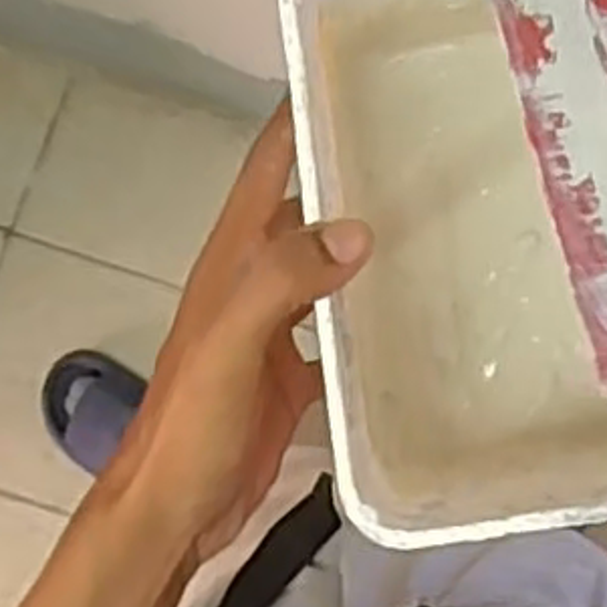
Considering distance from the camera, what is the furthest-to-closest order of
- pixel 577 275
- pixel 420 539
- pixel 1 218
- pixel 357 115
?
pixel 1 218, pixel 357 115, pixel 420 539, pixel 577 275

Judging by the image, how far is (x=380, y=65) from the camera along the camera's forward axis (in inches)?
19.55

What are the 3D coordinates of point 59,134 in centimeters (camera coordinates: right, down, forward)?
(-30.7, -21.7, 161.3)

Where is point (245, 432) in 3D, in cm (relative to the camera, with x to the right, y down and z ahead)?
(-1.7, 3.9, 38.9)

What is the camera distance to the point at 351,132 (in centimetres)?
48.3

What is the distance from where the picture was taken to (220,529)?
0.430 meters

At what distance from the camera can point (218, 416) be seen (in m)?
0.383

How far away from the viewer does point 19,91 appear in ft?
5.310

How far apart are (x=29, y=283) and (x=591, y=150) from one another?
1.367 metres

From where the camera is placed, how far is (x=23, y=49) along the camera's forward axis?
1.614m

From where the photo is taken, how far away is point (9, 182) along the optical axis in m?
1.620

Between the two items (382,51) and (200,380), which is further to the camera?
(382,51)

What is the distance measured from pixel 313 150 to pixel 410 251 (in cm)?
13.6

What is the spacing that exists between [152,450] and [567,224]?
0.516ft

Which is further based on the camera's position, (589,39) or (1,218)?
(1,218)

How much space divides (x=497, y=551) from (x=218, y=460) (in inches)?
7.12

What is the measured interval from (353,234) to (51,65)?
131.7cm

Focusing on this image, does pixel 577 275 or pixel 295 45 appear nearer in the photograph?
pixel 577 275

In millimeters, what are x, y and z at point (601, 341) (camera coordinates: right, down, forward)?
(73, 10, 296)

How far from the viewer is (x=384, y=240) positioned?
49.7 centimetres

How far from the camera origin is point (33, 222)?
1.616m

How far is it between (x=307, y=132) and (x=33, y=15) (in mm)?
1303

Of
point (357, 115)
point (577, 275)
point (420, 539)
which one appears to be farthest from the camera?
point (357, 115)
